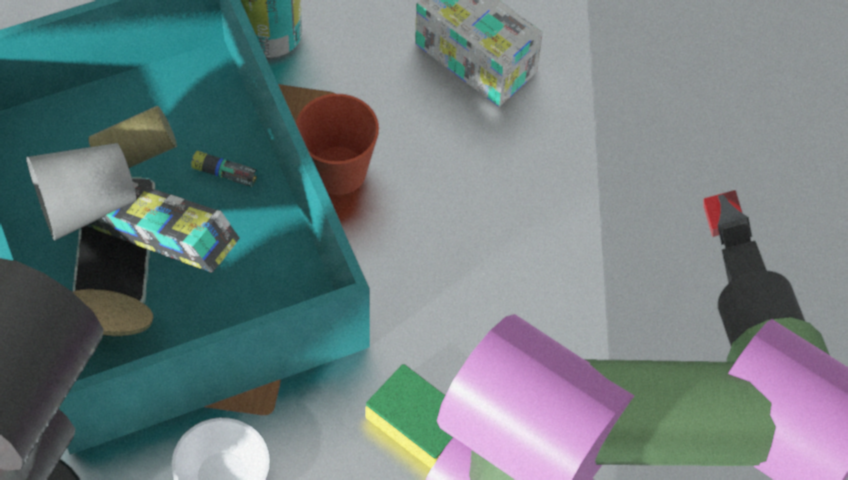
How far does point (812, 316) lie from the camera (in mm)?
2790

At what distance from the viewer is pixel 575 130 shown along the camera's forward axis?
1.923 metres

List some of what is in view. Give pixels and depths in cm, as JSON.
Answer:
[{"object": "sponge", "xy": [410, 414], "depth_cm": 172.6}, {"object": "cylinder", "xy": [139, 136], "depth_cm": 177.5}]

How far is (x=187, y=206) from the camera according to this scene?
1728 mm

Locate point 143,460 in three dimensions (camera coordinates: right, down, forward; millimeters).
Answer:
(-260, 205, 1730)

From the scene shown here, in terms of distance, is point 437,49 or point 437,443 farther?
point 437,49

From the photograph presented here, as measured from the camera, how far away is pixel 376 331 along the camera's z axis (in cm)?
180.3

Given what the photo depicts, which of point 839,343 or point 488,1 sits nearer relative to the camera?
point 488,1

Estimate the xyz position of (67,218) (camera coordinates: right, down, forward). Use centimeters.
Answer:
(-32.7, -2.0, 171.2)

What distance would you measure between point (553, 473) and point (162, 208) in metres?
0.519

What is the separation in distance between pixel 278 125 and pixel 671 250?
115.6cm

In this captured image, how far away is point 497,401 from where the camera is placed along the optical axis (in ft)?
4.655

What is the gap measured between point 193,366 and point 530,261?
36.6cm

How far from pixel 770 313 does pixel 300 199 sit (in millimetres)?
512

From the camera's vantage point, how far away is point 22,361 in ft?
4.228

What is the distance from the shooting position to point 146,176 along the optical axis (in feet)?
6.166

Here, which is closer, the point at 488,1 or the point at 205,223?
the point at 205,223

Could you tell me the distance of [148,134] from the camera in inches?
69.86
